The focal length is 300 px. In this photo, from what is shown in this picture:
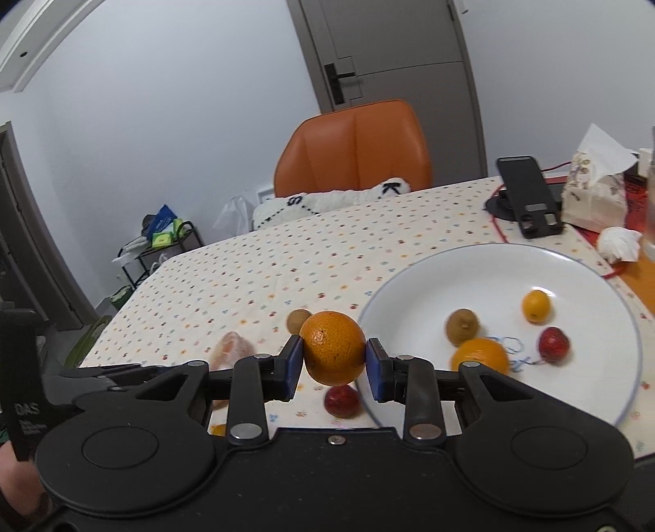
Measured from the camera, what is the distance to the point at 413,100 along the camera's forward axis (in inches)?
57.00

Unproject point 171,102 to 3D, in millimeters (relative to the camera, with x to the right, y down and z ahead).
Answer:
(-1004, -1015, 1447)

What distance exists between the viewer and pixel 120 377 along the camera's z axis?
0.186 metres

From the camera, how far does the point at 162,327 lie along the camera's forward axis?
14.21 inches

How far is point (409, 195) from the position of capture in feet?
1.678

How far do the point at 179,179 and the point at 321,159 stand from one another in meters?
1.324

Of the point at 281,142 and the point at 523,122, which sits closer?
the point at 523,122

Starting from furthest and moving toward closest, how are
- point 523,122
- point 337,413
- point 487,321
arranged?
point 523,122 → point 487,321 → point 337,413

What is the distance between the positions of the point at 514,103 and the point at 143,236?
2.297 meters

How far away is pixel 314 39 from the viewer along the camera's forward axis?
1.277 metres

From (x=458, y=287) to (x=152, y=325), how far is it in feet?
1.296

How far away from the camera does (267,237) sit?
0.520m

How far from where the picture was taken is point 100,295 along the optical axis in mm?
2221

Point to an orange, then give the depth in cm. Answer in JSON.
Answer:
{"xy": [334, 347], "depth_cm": 13.0}

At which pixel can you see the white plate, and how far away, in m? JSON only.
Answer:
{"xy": [414, 278], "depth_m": 0.254}

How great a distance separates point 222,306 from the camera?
1.204 ft

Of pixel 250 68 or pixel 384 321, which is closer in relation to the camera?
pixel 384 321

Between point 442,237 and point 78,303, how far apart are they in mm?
3039

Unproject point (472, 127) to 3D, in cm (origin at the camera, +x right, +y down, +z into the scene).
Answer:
(77.8, -81.9, 150.2)
